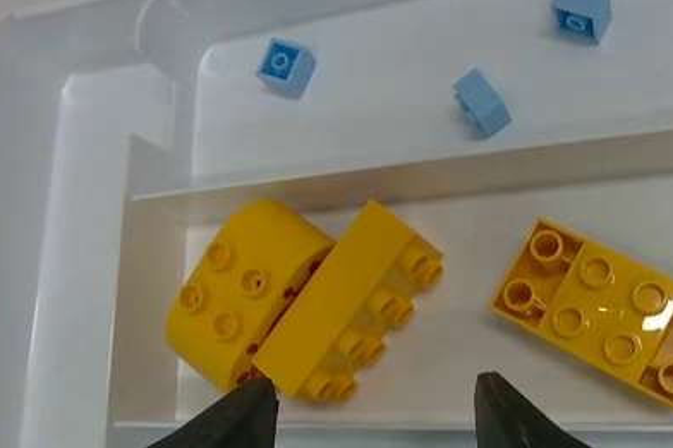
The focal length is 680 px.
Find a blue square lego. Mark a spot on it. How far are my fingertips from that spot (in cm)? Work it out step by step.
Where the fingertips would meet: at (374, 389), depth: about 14.9 cm
Blue square lego: at (285, 69), depth: about 25.5 cm
Ahead = object depth - fingertip depth = 25.5 - 14.9 = 10.6 cm
Right of the fingertips: about -3.7 cm
Down from the fingertips: about -10.7 cm
Distance = sqrt(ahead^2 + right^2 + down^2) = sqrt(10.6^2 + (-3.7)^2 + (-10.7)^2) = 15.5 cm
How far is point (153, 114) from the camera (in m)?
0.290
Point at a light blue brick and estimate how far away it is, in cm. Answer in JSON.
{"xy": [584, 6], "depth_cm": 21.2}
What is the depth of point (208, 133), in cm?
27.5
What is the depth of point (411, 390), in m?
0.226
